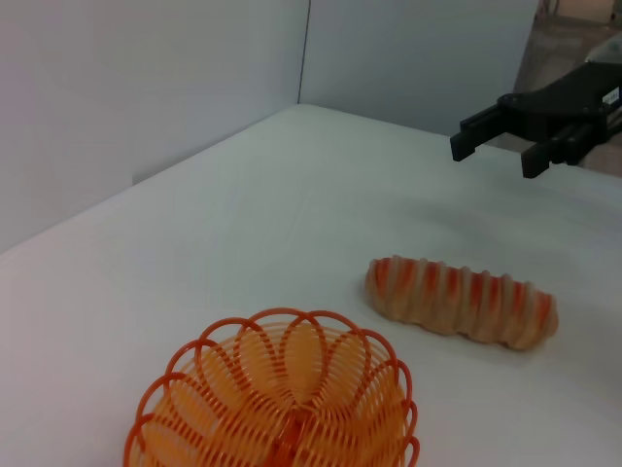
> What's the range from the camera to the point at column 198, row 336? Report lengths in cm. Tell me briefly.
About 40.6 cm from the camera.
> How far is the point at column 383, row 162 from me, looking through this camera? Report lengths in cm. Tell me briefly.
Around 72.8 cm.
> The point at column 410, row 224 further away than the point at column 226, row 104?
No
> Check if the point at column 223, row 185 is closer to camera than the point at column 387, row 31.
Yes
> So how far is the point at column 383, row 162 from the point at column 223, row 185? Report lengths in cm. Tell me briefly.
About 21.4 cm apart.
> depth of the point at column 198, row 174
Report lengths in cm. Tell me briefly.
The camera is 64.0 cm from the point at column 198, row 174.
> How long would a straight line from the point at column 226, row 104 to the point at column 410, row 224 be? Report lengths in cm. Tell me briefly.
Around 27.5 cm, point to point.
